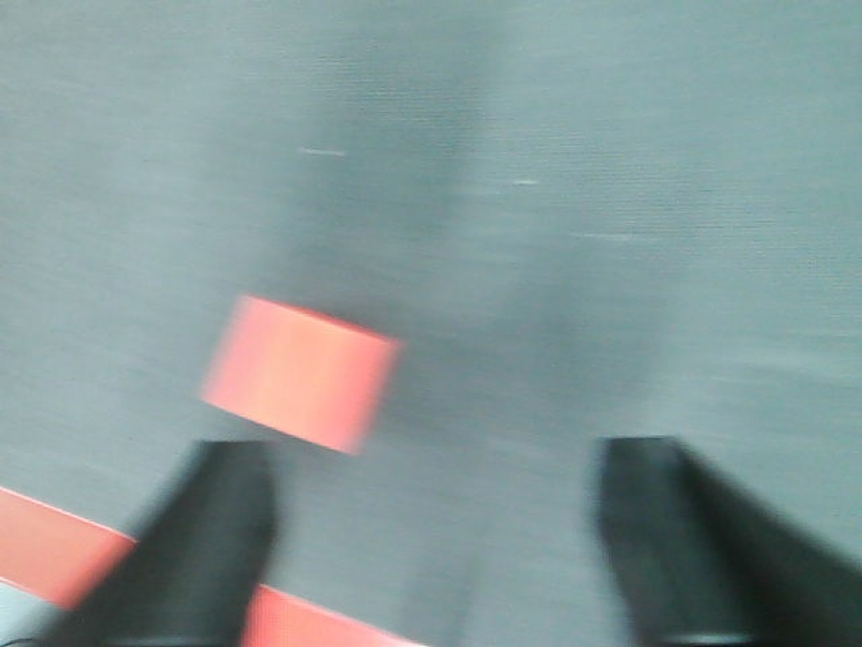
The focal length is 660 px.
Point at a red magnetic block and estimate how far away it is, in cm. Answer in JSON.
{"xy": [301, 371], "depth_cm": 19.4}
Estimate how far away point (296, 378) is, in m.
0.19
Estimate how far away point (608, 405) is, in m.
0.22
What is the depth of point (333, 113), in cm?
22.8
